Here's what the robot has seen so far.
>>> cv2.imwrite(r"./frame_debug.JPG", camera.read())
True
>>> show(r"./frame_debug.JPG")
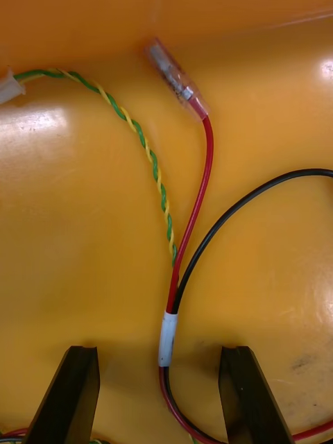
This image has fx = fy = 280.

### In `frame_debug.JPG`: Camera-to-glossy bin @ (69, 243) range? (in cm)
9.1 centimeters

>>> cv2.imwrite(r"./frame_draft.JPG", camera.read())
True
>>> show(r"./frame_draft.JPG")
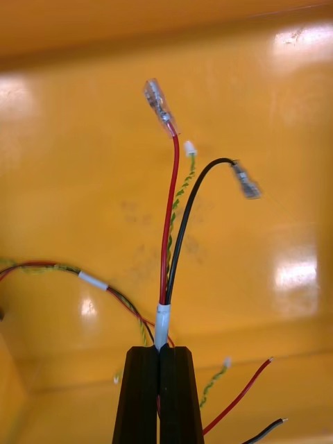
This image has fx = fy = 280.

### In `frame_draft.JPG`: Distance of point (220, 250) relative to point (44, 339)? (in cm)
16.5 centimeters

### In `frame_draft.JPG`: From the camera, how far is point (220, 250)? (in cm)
20.8 centimeters

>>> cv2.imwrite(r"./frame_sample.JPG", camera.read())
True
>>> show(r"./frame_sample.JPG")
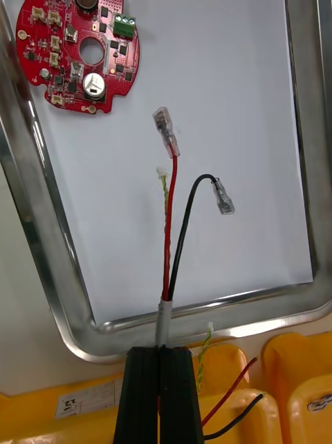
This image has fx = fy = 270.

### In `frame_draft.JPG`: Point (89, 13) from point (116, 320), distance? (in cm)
20.4 centimeters

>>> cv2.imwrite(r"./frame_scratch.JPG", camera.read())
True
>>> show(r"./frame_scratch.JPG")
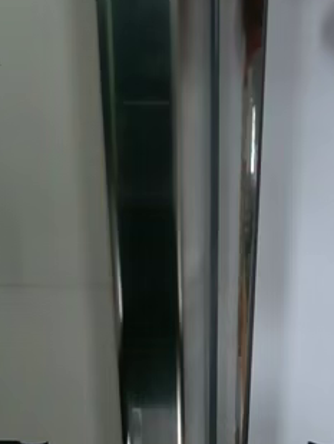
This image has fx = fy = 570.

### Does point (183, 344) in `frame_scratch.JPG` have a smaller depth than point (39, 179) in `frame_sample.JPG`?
yes

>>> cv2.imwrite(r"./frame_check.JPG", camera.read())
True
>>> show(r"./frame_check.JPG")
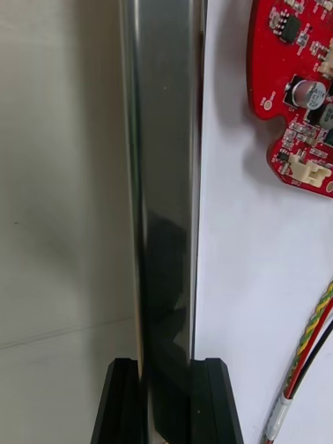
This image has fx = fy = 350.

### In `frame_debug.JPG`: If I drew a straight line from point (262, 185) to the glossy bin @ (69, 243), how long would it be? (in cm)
6.4 centimeters

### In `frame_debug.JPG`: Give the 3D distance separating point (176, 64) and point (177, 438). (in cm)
13.7 centimeters

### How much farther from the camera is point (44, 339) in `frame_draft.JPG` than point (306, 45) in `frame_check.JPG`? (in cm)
13.3 centimeters

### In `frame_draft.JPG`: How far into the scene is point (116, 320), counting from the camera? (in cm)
22.6 centimeters

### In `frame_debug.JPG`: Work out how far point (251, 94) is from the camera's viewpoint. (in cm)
7.5 centimeters

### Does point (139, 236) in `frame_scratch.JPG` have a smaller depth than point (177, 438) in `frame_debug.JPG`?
yes

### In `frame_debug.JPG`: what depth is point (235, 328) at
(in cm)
9.6 centimeters

